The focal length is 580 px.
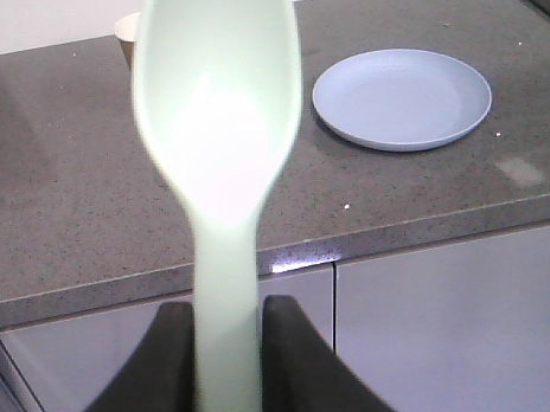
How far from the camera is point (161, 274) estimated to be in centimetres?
61.7

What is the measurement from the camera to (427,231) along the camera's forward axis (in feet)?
2.20

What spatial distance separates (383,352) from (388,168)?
0.26 m

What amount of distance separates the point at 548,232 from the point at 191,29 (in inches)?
25.87

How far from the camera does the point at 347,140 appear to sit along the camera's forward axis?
74.6 centimetres

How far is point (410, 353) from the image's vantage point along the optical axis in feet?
2.73

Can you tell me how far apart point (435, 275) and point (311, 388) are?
26.55 inches

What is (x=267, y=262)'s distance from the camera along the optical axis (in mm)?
647

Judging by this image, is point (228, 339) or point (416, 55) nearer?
point (228, 339)

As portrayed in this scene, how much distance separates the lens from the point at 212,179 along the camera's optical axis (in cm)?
12.8

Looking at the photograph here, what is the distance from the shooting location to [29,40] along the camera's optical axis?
97.1 cm

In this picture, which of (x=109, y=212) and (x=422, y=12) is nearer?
(x=109, y=212)

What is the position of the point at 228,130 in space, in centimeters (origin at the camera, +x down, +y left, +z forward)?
(-1.8, 1.1, 14.0)

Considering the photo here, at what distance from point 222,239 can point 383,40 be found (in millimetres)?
839

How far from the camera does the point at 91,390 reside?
71.2cm

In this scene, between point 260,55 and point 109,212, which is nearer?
point 260,55

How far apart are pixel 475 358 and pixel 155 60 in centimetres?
83.6

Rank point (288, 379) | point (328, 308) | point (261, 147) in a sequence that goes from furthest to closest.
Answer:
point (328, 308), point (261, 147), point (288, 379)

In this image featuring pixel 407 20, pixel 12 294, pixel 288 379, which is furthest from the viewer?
pixel 407 20

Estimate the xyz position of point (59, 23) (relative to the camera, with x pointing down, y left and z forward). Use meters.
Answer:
(-0.325, 0.380, 1.004)

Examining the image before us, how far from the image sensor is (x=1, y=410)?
682 millimetres

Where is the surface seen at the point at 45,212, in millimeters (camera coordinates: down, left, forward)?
(8, 273, 678)

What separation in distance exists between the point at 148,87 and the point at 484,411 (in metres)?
0.98
